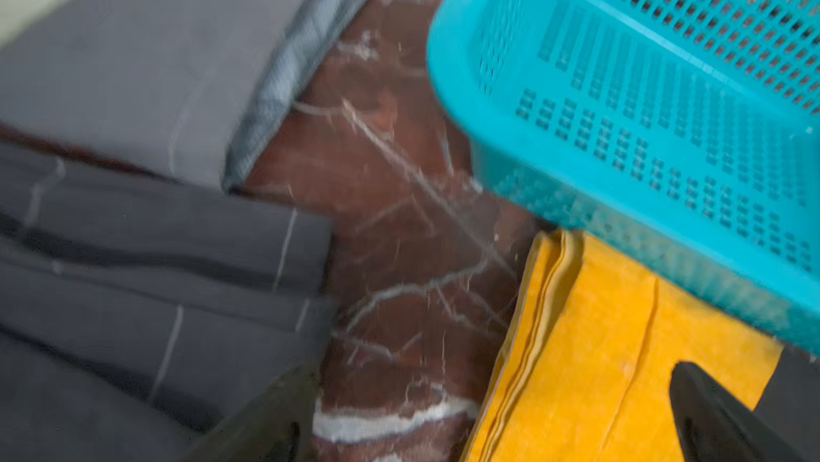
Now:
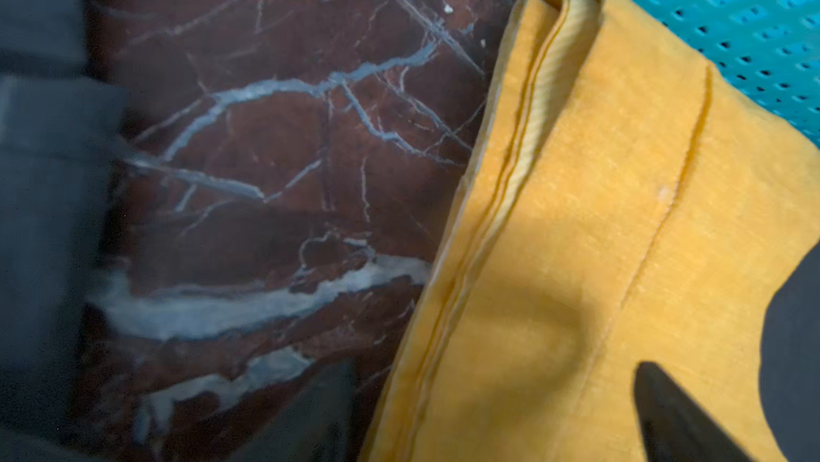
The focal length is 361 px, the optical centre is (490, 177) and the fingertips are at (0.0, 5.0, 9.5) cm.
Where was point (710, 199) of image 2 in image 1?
[661, 372]
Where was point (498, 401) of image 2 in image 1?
out of view
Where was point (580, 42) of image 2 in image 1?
[570, 274]
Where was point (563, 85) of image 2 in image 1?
[560, 299]
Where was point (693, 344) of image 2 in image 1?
out of view
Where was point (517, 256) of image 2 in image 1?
[534, 406]
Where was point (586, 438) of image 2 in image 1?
out of view
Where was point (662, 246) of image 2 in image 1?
[629, 405]
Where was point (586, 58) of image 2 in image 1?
[573, 285]
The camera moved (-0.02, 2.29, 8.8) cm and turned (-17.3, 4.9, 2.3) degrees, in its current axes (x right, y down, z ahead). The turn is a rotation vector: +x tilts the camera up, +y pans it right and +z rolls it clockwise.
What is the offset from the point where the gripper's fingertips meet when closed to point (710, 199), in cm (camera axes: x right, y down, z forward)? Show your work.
Match in image 1: (661, 372)
Lens distortion: small
Without the rotation = (661, 372) rotated by (17.3, -4.9, -2.3) degrees = (614, 238)
Parallax in x = 614 - 710 = -96 px
Pixels from centre = 614 - 490 = 124 px
Depth = (focal length * move right - pixels from centre * move ahead) / parallax = (361 * (-0.02) - 124 * 8.8) / (-96) = (-7.22 - 1091.2) / (-96) = -1098.42 / (-96) = 11.4 cm
Right of the camera = (x - centre x) * depth / focal length = (710 - 490) * 11.4 / 361 = 6.9 cm
Down from the camera = (y - centre y) * depth / focal length = (199 - 177) * 11.4 / 361 = 0.7 cm
Offset = (right, down, depth) - fingertips = (6.9, 0.7, 11.4) - (0.0, 5.0, 9.5) = (6.9, -4.3, 1.9) cm
Between the fingers? no
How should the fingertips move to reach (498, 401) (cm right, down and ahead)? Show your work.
Match in image 1: out of view, so can't triangulate
Depth by eye ≈ 9.4 cm
Right of the camera ≈ 0.2 cm
Down from the camera ≈ 5.5 cm
Offset = (right, down, depth) - fingertips = (0.2, 5.5, 9.4) - (0.0, 5.0, 9.5) = (0.2, 0.5, -0.1) cm
Between the fingers? yes
